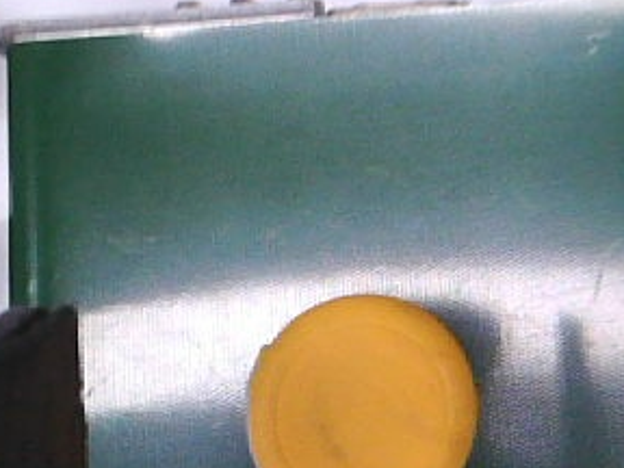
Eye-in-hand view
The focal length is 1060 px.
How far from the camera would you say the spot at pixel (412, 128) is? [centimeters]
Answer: 25.2 cm
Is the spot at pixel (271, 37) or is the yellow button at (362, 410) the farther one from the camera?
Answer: the spot at pixel (271, 37)
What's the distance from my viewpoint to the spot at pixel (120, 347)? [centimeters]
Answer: 25.5 cm
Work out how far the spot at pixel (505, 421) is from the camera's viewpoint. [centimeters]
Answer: 24.4 cm
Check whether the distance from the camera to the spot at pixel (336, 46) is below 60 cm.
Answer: yes
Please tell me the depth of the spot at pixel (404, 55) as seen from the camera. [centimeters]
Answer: 25.4 cm
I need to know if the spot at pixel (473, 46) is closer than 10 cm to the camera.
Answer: no
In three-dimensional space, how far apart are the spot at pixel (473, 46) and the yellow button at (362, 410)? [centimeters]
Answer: 10.6 cm
